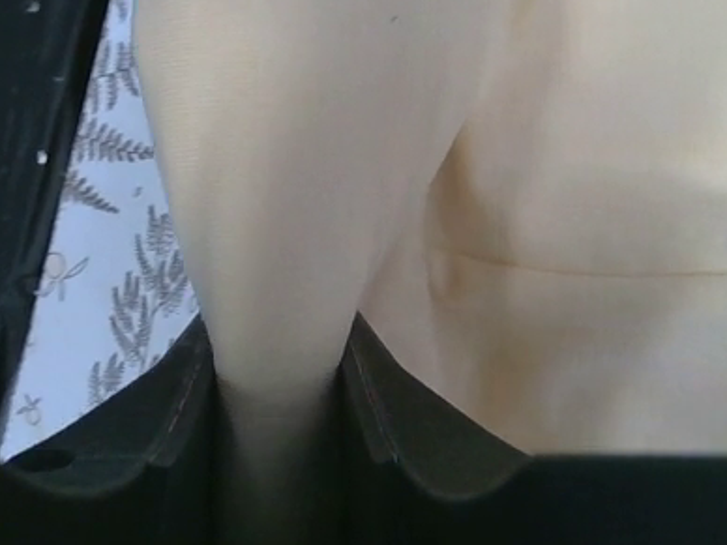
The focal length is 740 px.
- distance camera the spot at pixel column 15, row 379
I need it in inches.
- The depth is 9.6 inches.
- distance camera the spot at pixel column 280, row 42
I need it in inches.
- The depth is 4.1 inches.
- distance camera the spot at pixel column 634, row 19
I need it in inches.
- The depth is 6.4 inches.
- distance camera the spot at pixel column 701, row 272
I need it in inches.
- The depth is 6.6 inches.
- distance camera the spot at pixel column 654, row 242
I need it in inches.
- The depth is 6.6 inches.
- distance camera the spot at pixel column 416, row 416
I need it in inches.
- The depth is 3.6 inches.
